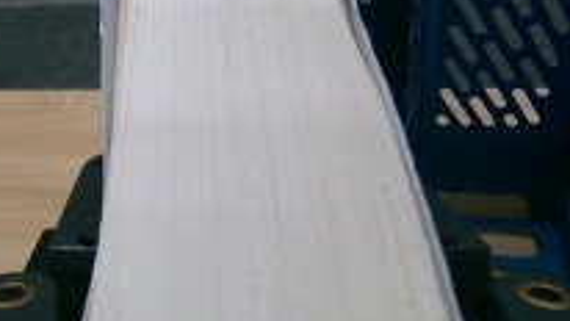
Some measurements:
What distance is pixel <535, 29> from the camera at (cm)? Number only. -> 27.8
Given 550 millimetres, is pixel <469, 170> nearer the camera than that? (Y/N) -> Y
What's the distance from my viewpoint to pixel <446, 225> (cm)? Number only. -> 8.6
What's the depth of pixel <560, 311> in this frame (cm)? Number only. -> 7.2
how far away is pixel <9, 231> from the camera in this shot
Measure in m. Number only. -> 0.374
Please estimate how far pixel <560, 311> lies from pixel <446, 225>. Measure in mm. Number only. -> 18
